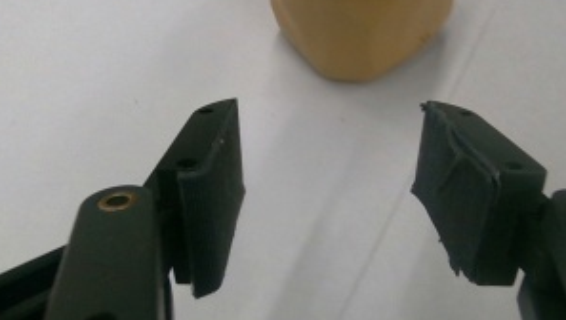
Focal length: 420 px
### What's the range from the camera to point <458, 301>, in cm? A rough figure will do. Answer in JSON.
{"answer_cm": 16}

### What's the range from the camera to point <384, 56>, in cm? A rough figure will do. Answer in JSON.
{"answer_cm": 18}

### What's the range from the camera to point <551, 48>, in cm? A rough figure will do. Answer in JSON.
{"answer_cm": 20}

### What's the range from the camera to point <389, 128>, in cm? A rough figure will do. Answer in JSON.
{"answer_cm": 19}

### What's the range from the camera to point <492, 261>, in cm? A rough figure will do. Answer in JSON.
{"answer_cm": 9}

